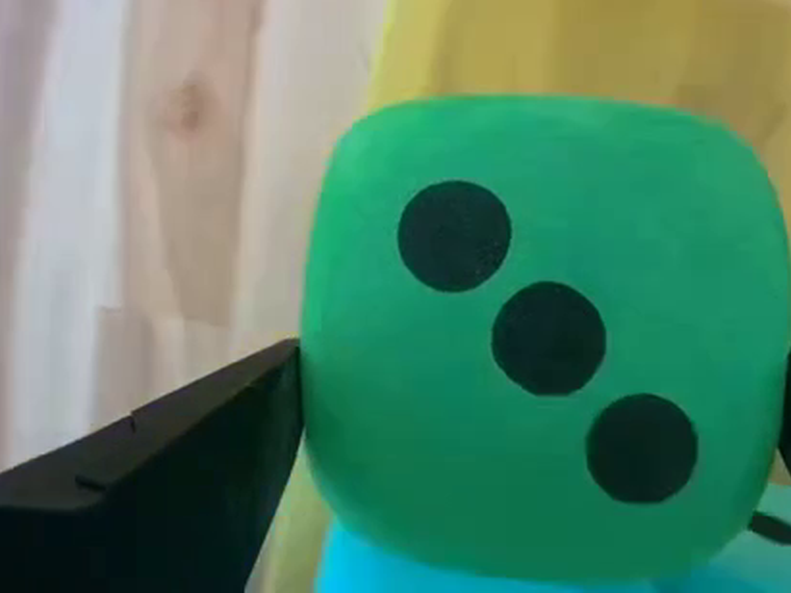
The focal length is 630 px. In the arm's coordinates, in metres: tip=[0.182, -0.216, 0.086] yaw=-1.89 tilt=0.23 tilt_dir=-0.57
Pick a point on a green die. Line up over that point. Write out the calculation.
Green die: pixel (543, 334)
Spot straight below the gripper: (538, 360)
Error right in the image ≈ -0.001 m
Error up in the image ≈ 0.009 m
Image right, in the arm's axes = (cos(yaw), sin(yaw)) = (cos(-1.89), sin(-1.89)) = (-0.314, -0.949)
Image up, in the arm's axes = (-sin(yaw), cos(yaw)) = (0.949, -0.314)
Move = error right * image right + error up * image up = -0.001 * (-0.314, -0.949) + 0.009 * (0.949, -0.314) = (0.009, -0.002) m
New position = tip + move = (0.182, -0.216) + (0.009, -0.002) = (0.191, -0.218) m
Length of the move = sqrt(0.009^2 + (-0.002)^2) = 0.009 m
Lined up before the move (within 0.02 m)? 0.009 < 0.02, so yes
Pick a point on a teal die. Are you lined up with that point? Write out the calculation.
Teal die: pixel (476, 449)
Spot straight below the gripper: (538, 360)
Error right in the image ≈ -0.011 m
Error up in the image ≈ -0.009 m
Image right, in the arm's axes = (cos(yaw), sin(yaw)) = (cos(-1.89), sin(-1.89)) = (-0.314, -0.949)
Image up, in the arm's axes = (-sin(yaw), cos(yaw)) = (0.949, -0.314)
Move = error right * image right + error up * image up = -0.011 * (-0.314, -0.949) + (-0.009) * (0.949, -0.314) = (-0.005, 0.013) m
New position = tip + move = (0.182, -0.216) + (-0.005, 0.013) = (0.177, -0.203) m
Length of the move = sqrt((-0.005)^2 + 0.013^2) = 0.014 m
Lined up (within 0.02 m)? 0.014 < 0.02, so yes
